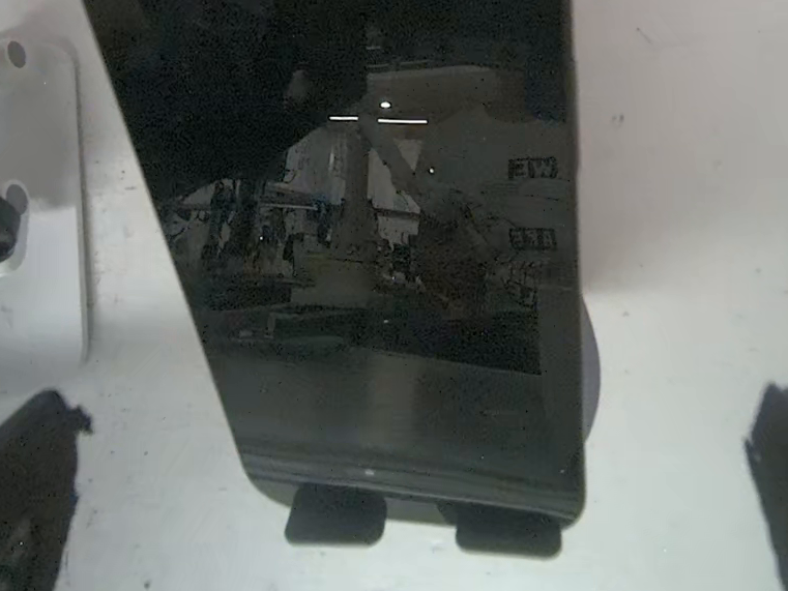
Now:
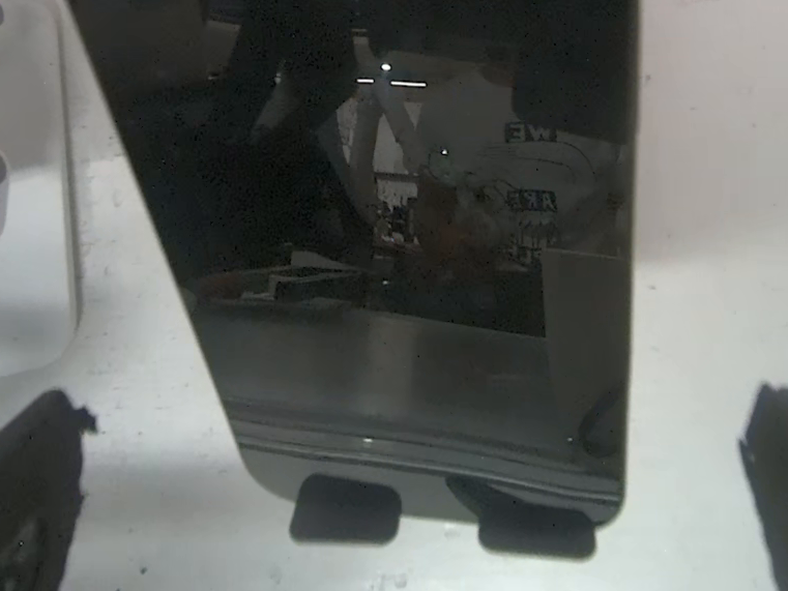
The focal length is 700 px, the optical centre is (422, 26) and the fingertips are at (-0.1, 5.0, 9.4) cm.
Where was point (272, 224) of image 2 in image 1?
[273, 261]
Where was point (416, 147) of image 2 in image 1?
[415, 184]
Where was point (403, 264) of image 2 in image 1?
[403, 303]
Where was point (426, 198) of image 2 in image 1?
[426, 235]
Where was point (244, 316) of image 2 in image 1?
[246, 353]
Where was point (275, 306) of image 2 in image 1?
[276, 344]
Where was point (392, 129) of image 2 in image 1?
[386, 165]
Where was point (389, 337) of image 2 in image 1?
[388, 375]
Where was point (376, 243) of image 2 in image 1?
[378, 281]
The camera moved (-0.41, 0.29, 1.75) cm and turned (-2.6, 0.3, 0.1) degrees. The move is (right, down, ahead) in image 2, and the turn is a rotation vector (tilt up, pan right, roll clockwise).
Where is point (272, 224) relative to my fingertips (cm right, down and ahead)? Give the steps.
In image 1: (273, 261)
Lens distortion: small
Corrected for the turn = (273, 261) rotated by (2.6, -0.3, -0.1) degrees = (272, 227)
Parallax in y = 227 - 224 = 3 px, too small to triangulate
Depth by eye: about 10.9 cm
Right of the camera: about -2.3 cm
Down from the camera: about 2.9 cm
Offset = (right, down, depth) - fingertips = (-2.3, 2.9, 10.9) - (-0.1, 5.0, 9.4) = (-2.2, -2.1, 1.5) cm
Between the fingers? no
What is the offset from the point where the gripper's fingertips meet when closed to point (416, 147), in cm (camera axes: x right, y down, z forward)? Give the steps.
In image 1: (415, 184)
Lens distortion: small
Corrected for the turn = (415, 184) rotated by (2.6, -0.3, -0.1) degrees = (412, 151)
Parallax in x = 412 - 416 = -4 px, too small to triangulate
Depth by eye: about 9.9 cm
Right of the camera = (x - centre x) * depth / focal length = (416 - 422) * 9.9 / 700 = -0.1 cm
Down from the camera = (y - centre y) * depth / focal length = (147 - 26) * 9.9 / 700 = 1.7 cm
Offset = (right, down, depth) - fingertips = (-0.1, 1.7, 9.9) - (-0.1, 5.0, 9.4) = (0.0, -3.3, 0.5) cm
Between the fingers? no
